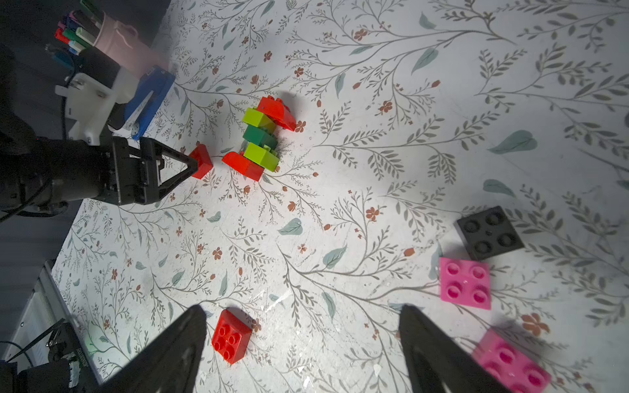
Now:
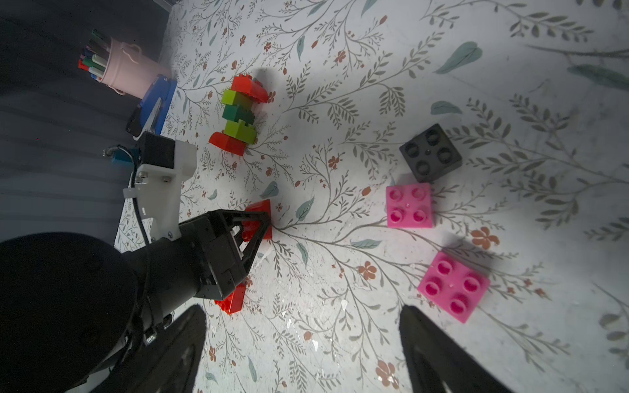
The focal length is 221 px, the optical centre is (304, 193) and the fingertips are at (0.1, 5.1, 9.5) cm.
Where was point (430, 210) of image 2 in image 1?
[488, 291]
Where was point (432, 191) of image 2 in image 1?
[487, 270]
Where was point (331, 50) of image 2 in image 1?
[375, 97]
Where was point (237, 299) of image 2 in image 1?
[240, 346]
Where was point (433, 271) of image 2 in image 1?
[493, 356]
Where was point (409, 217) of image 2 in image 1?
[467, 295]
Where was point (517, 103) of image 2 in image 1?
[570, 201]
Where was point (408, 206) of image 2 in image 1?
[466, 283]
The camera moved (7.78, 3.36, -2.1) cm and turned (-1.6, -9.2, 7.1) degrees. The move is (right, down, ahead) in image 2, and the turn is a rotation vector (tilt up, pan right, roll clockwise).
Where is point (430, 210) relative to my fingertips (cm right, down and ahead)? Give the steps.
Match in image 1: (488, 291)
Lens distortion: small
Without the rotation = (488, 291) rotated by (1.6, 9.2, -7.1) degrees = (568, 270)
Shift in x = 568 - 430 = 138 px
Pixels from centre = 568 - 304 = 264 px
Depth = (focal length × move right - pixels from centre × move ahead) / shift = (221 × 7.78 - 264 × (-2.1)) / 138 = (1719.38 - (-554.4)) / 138 = 2273.78 / 138 = 16.5 cm
Right of the camera = (x - centre x) × depth / focal length = (430 - 304) × 16.5 / 221 = 9.4 cm
Down from the camera = (y - centre y) × depth / focal length = (210 - 193) × 16.5 / 221 = 1.3 cm
Offset = (right, down, depth) - fingertips = (9.4, 1.3, 16.5) - (0.1, 5.1, 9.5) = (9.3, -3.8, 7.0) cm
Between the fingers? no
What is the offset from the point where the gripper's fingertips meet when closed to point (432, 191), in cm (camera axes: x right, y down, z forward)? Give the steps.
Match in image 1: (487, 270)
Lens distortion: small
Without the rotation = (487, 270) rotated by (1.6, 9.2, -7.1) degrees = (564, 246)
Shift in x = 564 - 432 = 132 px
Pixels from centre = 564 - 304 = 260 px
Depth = (focal length × move right - pixels from centre × move ahead) / shift = (221 × 7.78 - 260 × (-2.1)) / 132 = (1719.38 - (-546)) / 132 = 2265.38 / 132 = 17.2 cm
Right of the camera = (x - centre x) × depth / focal length = (432 - 304) × 17.2 / 221 = 10.0 cm
Down from the camera = (y - centre y) × depth / focal length = (191 - 193) × 17.2 / 221 = -0.2 cm
Offset = (right, down, depth) - fingertips = (10.0, -0.2, 17.2) - (0.1, 5.1, 9.5) = (9.9, -5.3, 7.7) cm
Between the fingers? no
